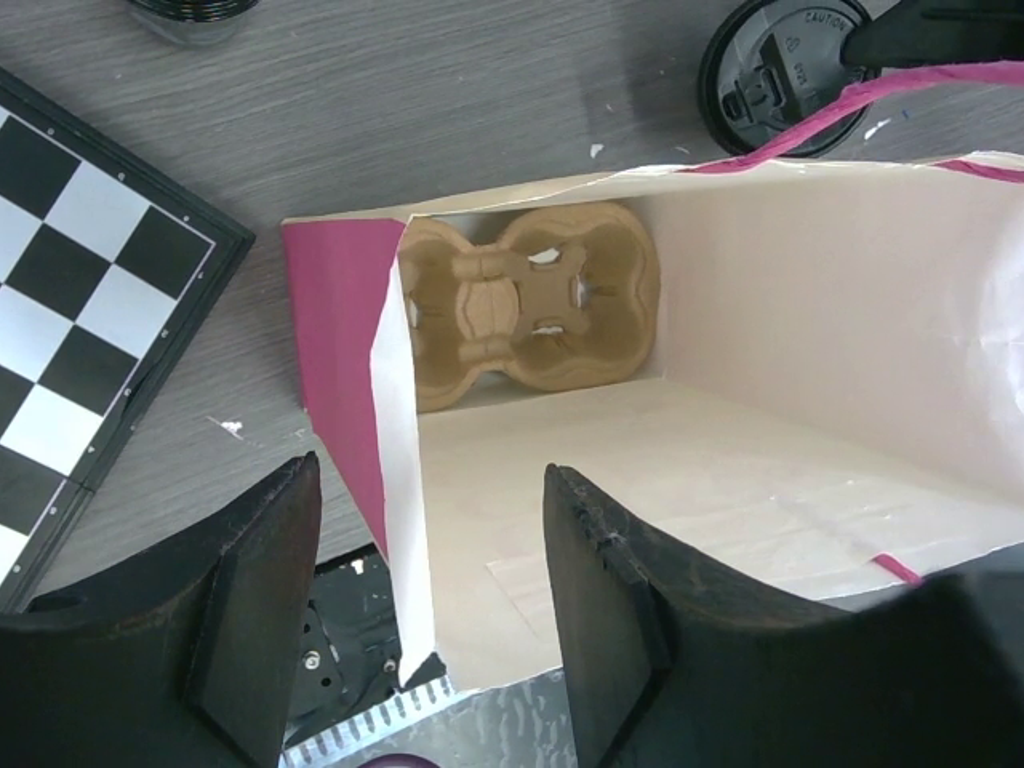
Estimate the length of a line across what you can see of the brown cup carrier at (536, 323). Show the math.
Physical size ~ 10.1 cm
Edges: (522, 217), (545, 390)
Size in the image = sqrt((545 - 522)**2 + (390 - 217)**2) = 175 px
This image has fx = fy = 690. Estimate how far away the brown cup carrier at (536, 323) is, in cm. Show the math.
Distance = focal length * physical size / size in the image = 690 * 10.1 / 175 = 39.8 cm
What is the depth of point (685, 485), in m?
0.267
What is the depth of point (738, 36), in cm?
38.1
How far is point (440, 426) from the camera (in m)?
0.372
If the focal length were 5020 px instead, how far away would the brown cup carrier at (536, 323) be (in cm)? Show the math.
Distance = focal length * physical size / size in the image = 5020 * 10.1 / 175 = 289.7 cm
